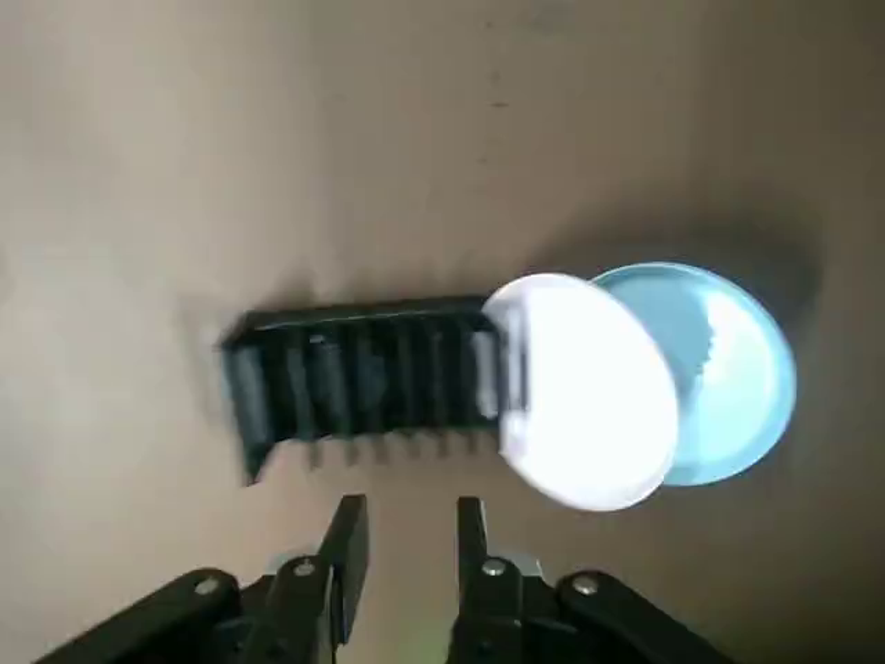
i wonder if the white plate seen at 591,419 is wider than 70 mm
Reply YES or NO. YES
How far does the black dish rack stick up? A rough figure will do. about 66 mm
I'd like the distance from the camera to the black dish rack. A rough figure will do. about 435 mm
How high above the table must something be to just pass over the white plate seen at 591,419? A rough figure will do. about 133 mm
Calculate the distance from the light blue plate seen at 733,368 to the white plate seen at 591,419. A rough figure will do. about 133 mm
